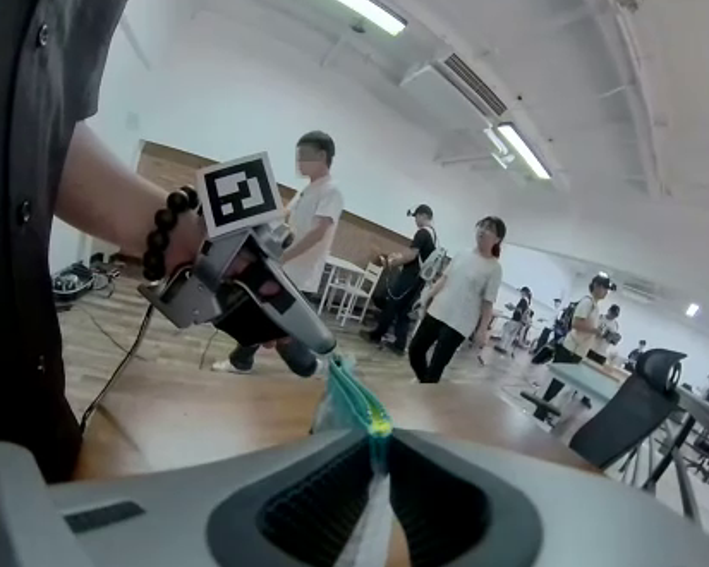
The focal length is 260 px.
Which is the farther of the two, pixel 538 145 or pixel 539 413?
pixel 538 145

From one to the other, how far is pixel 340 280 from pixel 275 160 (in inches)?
68.48

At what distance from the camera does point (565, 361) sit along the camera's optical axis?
2143 millimetres

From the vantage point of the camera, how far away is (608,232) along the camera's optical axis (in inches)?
106.14

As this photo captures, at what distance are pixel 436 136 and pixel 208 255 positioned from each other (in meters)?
4.30

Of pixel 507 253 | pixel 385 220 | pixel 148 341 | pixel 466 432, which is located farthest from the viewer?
pixel 507 253

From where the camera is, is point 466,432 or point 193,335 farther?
point 193,335

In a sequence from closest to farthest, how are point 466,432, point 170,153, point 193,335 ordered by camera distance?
point 466,432 → point 193,335 → point 170,153

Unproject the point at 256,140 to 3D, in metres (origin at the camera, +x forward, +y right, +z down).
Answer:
(2.814, -1.179, -1.702)

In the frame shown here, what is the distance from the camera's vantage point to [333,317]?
3.42m

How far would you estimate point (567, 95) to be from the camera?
73.79 inches

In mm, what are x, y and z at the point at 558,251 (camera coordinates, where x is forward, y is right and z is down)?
(3388, 3230, -549)

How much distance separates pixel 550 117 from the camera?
2.32 meters

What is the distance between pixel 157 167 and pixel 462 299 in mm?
3434

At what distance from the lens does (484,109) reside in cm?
211.1

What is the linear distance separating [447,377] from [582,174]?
11.793 ft

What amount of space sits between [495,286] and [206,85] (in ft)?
11.86

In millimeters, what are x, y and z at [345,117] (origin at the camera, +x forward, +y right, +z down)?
(3082, -143, -2160)

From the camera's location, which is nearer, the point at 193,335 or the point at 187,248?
the point at 187,248

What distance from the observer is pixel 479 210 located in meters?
4.32

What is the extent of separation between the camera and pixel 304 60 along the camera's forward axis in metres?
2.65

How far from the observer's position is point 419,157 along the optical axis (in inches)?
142.26

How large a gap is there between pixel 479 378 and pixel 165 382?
3.37m
